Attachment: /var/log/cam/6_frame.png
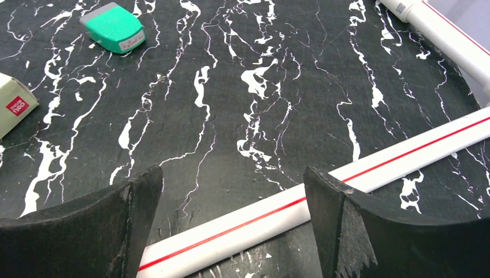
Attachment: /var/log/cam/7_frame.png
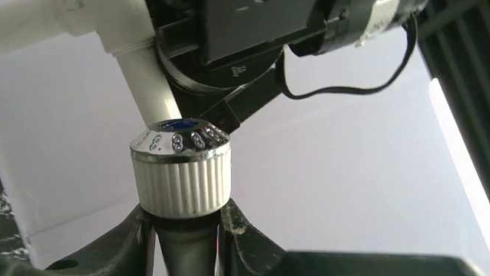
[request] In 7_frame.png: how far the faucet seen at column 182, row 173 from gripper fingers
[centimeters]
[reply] The gap from the gripper tips to the faucet seen at column 182, row 173 is around 5.2 centimeters.
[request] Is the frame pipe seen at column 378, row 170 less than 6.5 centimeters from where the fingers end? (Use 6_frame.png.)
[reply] No
